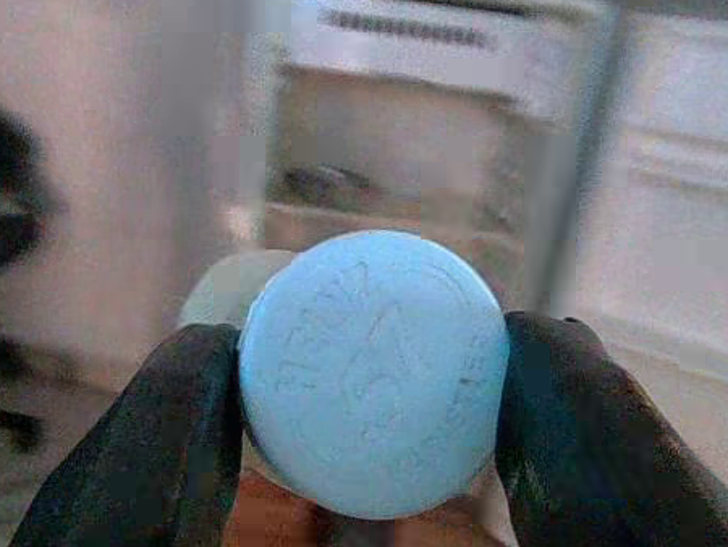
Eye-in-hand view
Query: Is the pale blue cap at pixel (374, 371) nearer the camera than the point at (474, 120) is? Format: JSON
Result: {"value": true}
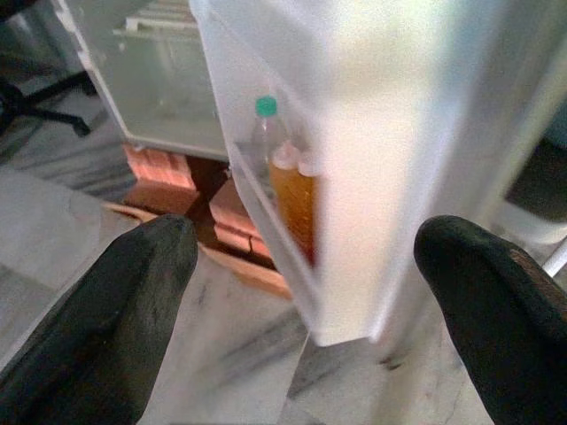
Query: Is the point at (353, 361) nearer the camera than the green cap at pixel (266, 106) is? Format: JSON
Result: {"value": false}
